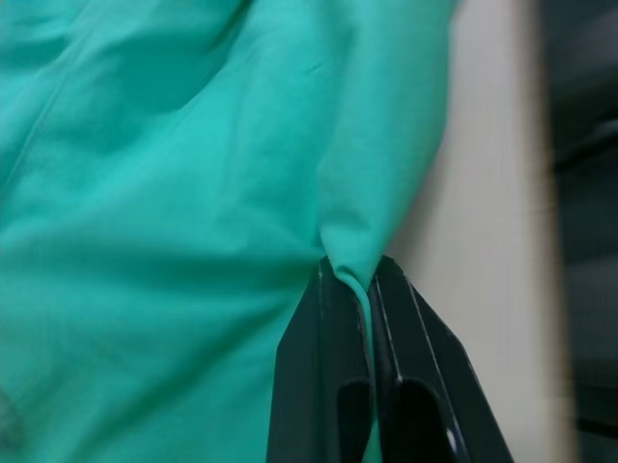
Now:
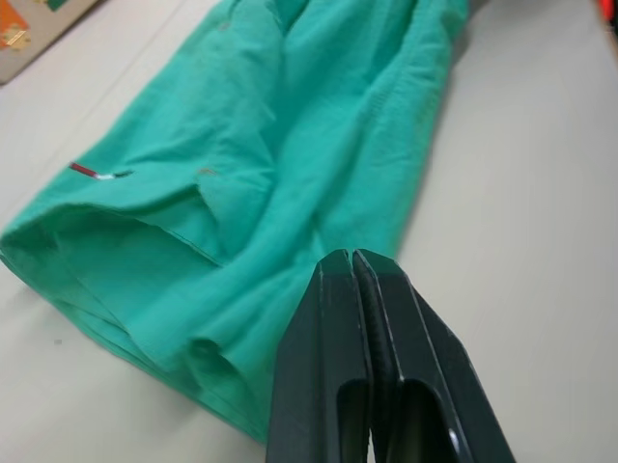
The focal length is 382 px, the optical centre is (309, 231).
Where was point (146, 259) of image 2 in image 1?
out of view
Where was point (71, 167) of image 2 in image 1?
out of view
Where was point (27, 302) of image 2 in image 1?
out of view
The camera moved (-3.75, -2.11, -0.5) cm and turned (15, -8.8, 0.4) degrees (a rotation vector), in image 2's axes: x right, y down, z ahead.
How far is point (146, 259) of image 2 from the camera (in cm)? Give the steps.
Match in image 1: out of view, so can't triangulate
Depth by eye ≈ 17.3 cm
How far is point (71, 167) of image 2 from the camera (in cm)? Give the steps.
Match in image 1: out of view, so can't triangulate
Depth by eye ≈ 23.4 cm
